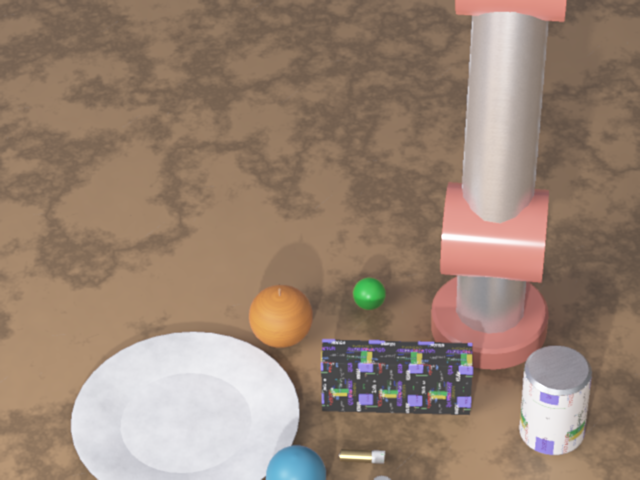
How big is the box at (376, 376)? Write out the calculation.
Real size: about 17.2 cm
Endpoints: (321, 375), (471, 379)
Size in the image = sqrt((471 - 321)^2 + (379 - 375)^2) = 150 px
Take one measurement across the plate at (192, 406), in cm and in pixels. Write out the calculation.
Real size: about 26.0 cm
Endpoints: (74, 406), (298, 406)
Size in the image = 298 - 74 = 224 px
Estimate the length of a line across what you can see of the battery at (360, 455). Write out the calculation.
Real size: about 5.1 cm
Endpoints: (339, 455), (384, 457)
Size in the image = sqrt((384 - 339)^2 + (457 - 455)^2) = 45 px
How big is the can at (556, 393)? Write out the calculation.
Real size: about 12.6 cm
Endpoints: (551, 454), (560, 346)
Size in the image = sqrt((560 - 551)^2 + (454 - 346)^2) = 108 px
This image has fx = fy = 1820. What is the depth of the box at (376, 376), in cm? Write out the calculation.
Depth = focal length * real size / size in the image = 1820 * 17.2 / 150 = 208.7 cm
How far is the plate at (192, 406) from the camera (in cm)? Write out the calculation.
Depth = focal length * real size / size in the image = 1820 * 26.0 / 224 = 211.2 cm
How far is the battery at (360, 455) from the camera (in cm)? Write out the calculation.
Depth = focal length * real size / size in the image = 1820 * 5.1 / 45 = 206.3 cm
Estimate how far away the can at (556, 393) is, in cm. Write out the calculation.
Depth = focal length * real size / size in the image = 1820 * 12.6 / 108 = 212.3 cm
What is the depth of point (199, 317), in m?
2.23
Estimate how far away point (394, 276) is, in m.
2.28
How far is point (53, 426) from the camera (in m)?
2.11
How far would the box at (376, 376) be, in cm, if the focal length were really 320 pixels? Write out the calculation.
Depth = focal length * real size / size in the image = 320 * 17.2 / 150 = 36.7 cm
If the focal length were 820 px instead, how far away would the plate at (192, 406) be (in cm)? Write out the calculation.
Depth = focal length * real size / size in the image = 820 * 26.0 / 224 = 95.2 cm
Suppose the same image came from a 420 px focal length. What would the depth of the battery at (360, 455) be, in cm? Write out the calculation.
Depth = focal length * real size / size in the image = 420 * 5.1 / 45 = 47.6 cm
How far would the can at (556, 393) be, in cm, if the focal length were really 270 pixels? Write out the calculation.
Depth = focal length * real size / size in the image = 270 * 12.6 / 108 = 31.5 cm
